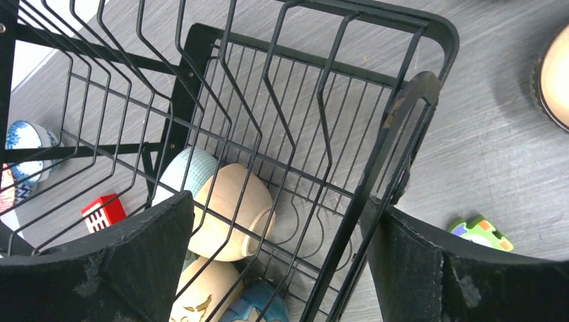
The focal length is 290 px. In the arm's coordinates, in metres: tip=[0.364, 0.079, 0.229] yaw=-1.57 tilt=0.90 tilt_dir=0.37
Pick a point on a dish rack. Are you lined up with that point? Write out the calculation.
Dish rack: pixel (299, 114)
Where the gripper would land if it went straight down: (354, 170)
Gap right in the image ≈ -0.067 m
Gap up in the image ≈ 0.070 m
Image right, in the arm's axes = (cos(yaw), sin(yaw)) = (cos(-1.57), sin(-1.57)) = (0.001, -1.000)
Image up, in the arm's axes = (-sin(yaw), cos(yaw)) = (1.000, 0.001)
Move = gap right · image right + gap up · image up = -0.067 · (0.001, -1.000) + 0.070 · (1.000, 0.001) = (0.070, 0.067) m
Goal = tip + move = (0.364, 0.079) + (0.070, 0.067) = (0.434, 0.146) m
Length of the move = √(0.070² + 0.067²) = 0.097 m
Lined up (within 0.02 m)? 0.097 ≥ 0.02, so no
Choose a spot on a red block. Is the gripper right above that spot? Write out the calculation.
Red block: pixel (109, 215)
Where the gripper would land if it went straight down: (354, 170)
Gap right in the image ≈ -0.399 m
Gap up in the image ≈ -0.083 m
Image right, in the arm's axes = (cos(yaw), sin(yaw)) = (cos(-1.57), sin(-1.57)) = (0.001, -1.000)
Image up, in the arm's axes = (-sin(yaw), cos(yaw)) = (1.000, 0.001)
Move = gap right · image right + gap up · image up = -0.399 · (0.001, -1.000) + (-0.083) · (1.000, 0.001) = (-0.083, 0.399) m
Goal = tip + move = (0.364, 0.079) + (-0.083, 0.399) = (0.281, 0.478) m
Length of the move = √((-0.083)² + 0.399²) = 0.408 m
Lined up (within 0.02 m)? 0.408 ≥ 0.02, so no
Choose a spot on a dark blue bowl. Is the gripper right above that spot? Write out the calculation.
Dark blue bowl: pixel (260, 288)
Where the gripper would land if it went straight down: (354, 170)
Gap right in the image ≈ -0.111 m
Gap up in the image ≈ -0.152 m
Image right, in the arm's axes = (cos(yaw), sin(yaw)) = (cos(-1.57), sin(-1.57)) = (0.001, -1.000)
Image up, in the arm's axes = (-sin(yaw), cos(yaw)) = (1.000, 0.001)
Move = gap right · image right + gap up · image up = -0.111 · (0.001, -1.000) + (-0.152) · (1.000, 0.001) = (-0.152, 0.111) m
Goal = tip + move = (0.364, 0.079) + (-0.152, 0.111) = (0.212, 0.190) m
Length of the move = √((-0.152)² + 0.111²) = 0.188 m
Lined up (within 0.02 m)? 0.188 ≥ 0.02, so no
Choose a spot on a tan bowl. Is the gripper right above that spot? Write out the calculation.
Tan bowl: pixel (206, 241)
Where the gripper would land if it went straight down: (354, 170)
Gap right in the image ≈ -0.135 m
Gap up in the image ≈ -0.071 m
Image right, in the arm's axes = (cos(yaw), sin(yaw)) = (cos(-1.57), sin(-1.57)) = (0.001, -1.000)
Image up, in the arm's axes = (-sin(yaw), cos(yaw)) = (1.000, 0.001)
Move = gap right · image right + gap up · image up = -0.135 · (0.001, -1.000) + (-0.071) · (1.000, 0.001) = (-0.071, 0.135) m
Goal = tip + move = (0.364, 0.079) + (-0.071, 0.135) = (0.293, 0.214) m
Length of the move = √((-0.071)² + 0.135²) = 0.153 m
Lined up (within 0.02 m)? 0.153 ≥ 0.02, so no
